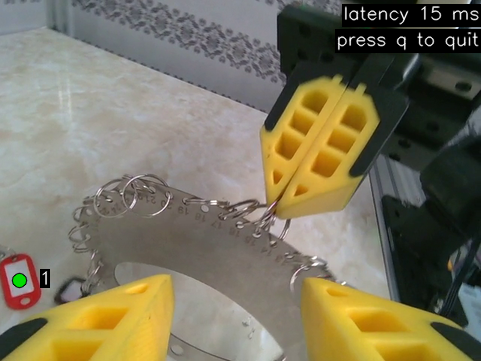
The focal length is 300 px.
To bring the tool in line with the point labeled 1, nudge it left.
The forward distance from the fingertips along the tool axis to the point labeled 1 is 9.8 centimetres.
